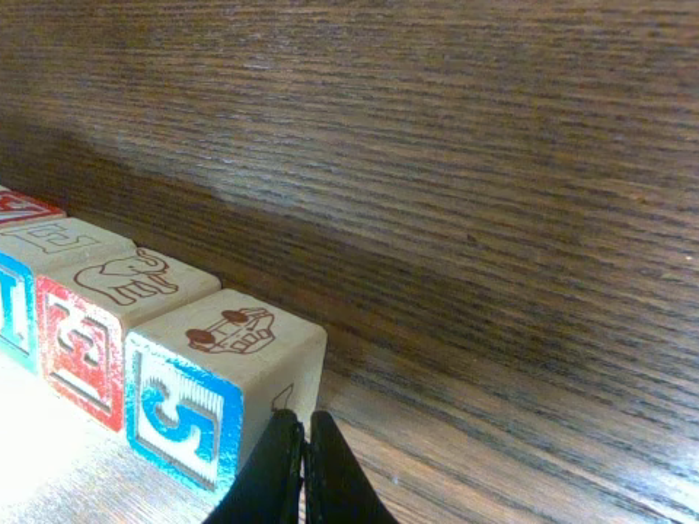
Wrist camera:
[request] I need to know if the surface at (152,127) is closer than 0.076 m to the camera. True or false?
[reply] false
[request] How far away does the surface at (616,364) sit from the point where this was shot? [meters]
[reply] approx. 0.083 m
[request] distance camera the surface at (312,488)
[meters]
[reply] approx. 0.069 m
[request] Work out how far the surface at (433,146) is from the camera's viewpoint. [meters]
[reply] approx. 0.088 m
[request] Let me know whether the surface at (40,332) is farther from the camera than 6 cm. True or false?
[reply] true
